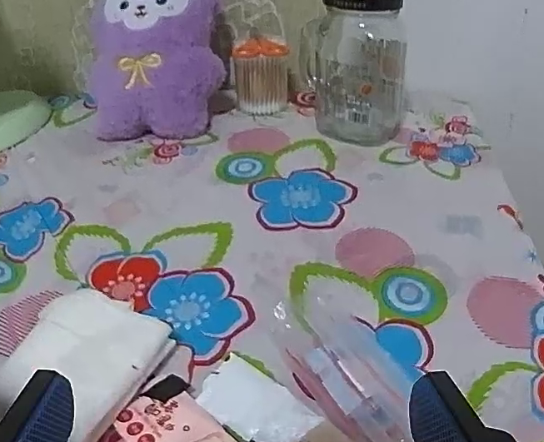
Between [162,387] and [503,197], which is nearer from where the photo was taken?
[162,387]

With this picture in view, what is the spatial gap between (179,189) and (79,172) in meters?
0.108

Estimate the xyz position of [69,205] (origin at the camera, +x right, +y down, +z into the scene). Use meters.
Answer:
(-0.167, -0.014, 0.403)

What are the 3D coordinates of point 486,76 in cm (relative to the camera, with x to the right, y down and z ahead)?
(25.5, -17.3, 55.7)

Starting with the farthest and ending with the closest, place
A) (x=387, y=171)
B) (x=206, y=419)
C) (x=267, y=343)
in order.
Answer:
1. (x=387, y=171)
2. (x=267, y=343)
3. (x=206, y=419)

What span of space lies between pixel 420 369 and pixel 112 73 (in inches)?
15.20

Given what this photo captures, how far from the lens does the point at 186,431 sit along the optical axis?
222 mm

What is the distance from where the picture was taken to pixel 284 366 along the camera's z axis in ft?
0.870

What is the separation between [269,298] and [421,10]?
0.395 m

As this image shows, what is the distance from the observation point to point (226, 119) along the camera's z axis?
529mm

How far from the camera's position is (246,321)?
293 millimetres

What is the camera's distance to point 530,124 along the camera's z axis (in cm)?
58.0

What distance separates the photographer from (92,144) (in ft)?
1.628

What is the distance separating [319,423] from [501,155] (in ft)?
1.677

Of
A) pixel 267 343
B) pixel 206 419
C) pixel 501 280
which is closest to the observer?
pixel 206 419

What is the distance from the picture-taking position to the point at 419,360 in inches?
10.46

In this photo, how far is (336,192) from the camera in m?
0.404

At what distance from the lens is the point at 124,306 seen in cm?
27.5

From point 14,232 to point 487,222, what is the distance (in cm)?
37.0

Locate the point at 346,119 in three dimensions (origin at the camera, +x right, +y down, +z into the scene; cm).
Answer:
(6.7, -9.2, 45.4)

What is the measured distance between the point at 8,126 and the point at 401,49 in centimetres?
41.9

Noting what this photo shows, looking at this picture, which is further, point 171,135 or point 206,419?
point 171,135

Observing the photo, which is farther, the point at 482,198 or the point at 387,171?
the point at 387,171
